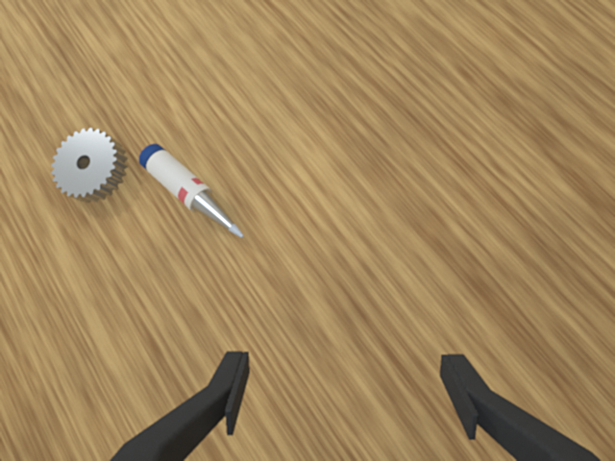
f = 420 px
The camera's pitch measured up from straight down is 16°.
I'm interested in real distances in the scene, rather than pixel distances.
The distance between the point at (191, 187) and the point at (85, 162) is 3.7 in.
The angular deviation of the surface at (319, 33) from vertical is 90°.
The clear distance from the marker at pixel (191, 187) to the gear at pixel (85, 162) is 0.7 in.
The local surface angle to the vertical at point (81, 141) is 90°.
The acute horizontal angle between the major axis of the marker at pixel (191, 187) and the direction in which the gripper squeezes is 41°.
